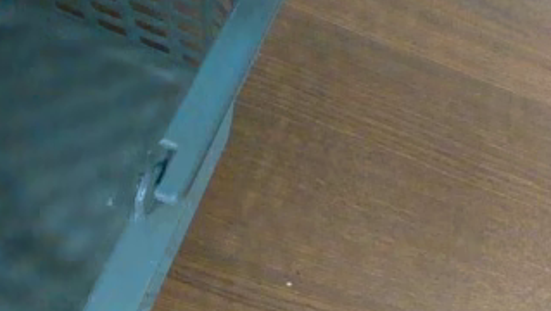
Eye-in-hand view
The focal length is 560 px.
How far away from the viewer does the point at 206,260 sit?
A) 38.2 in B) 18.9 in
B) 18.9 in
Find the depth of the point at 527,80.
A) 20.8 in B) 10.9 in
A) 20.8 in
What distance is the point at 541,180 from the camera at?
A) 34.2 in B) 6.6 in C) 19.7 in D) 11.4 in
C) 19.7 in
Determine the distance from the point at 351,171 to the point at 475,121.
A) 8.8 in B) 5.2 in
B) 5.2 in
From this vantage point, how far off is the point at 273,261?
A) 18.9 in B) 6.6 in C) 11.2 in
A) 18.9 in
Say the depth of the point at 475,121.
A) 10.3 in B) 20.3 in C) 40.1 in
B) 20.3 in
